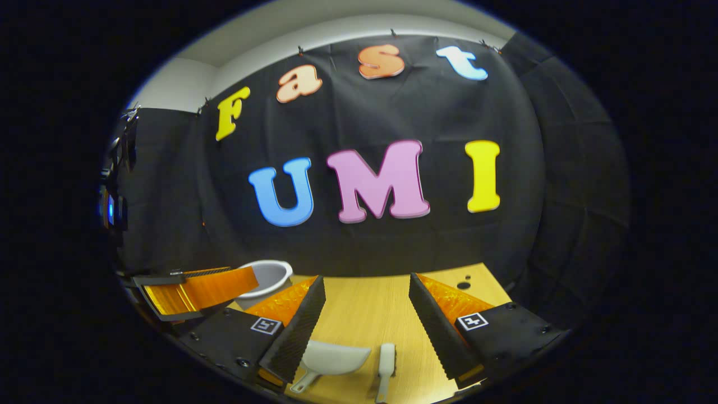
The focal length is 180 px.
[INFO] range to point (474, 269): 649 mm
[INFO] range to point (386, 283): 700 mm
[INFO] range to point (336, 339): 397 mm
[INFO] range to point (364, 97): 558 mm
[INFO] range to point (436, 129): 544 mm
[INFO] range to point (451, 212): 616 mm
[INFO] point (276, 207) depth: 733 mm
